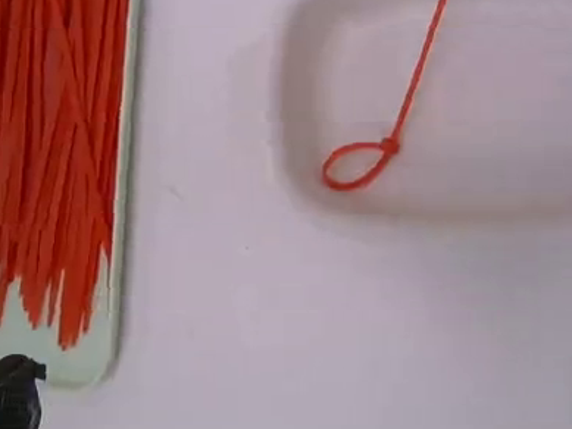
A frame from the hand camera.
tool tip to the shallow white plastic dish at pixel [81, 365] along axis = 20.6cm
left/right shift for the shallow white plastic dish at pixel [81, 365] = 14.8cm left
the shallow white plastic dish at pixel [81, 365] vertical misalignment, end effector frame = 19.9cm down
